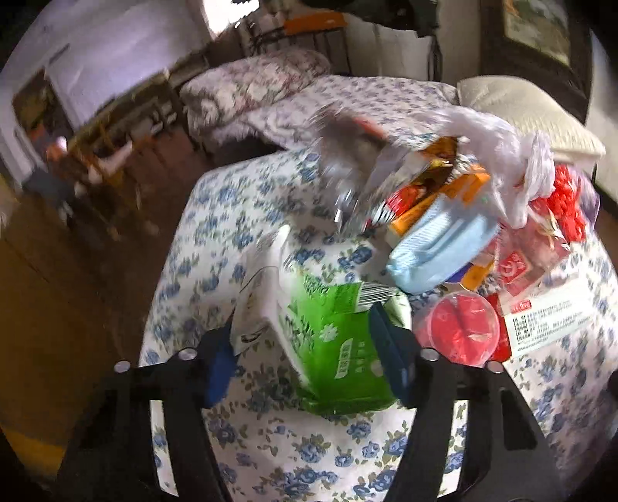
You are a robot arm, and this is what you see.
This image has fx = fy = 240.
Which is nearer to the camera, would you say: the surface at (x=215, y=295) or the surface at (x=298, y=128)?
Answer:
The surface at (x=215, y=295).
Distance of the surface at (x=212, y=125) from the lens?
Answer:
93.5 centimeters.
How far do you reckon the surface at (x=298, y=128) is from the surface at (x=284, y=175)?
Answer:
55.2 centimeters.
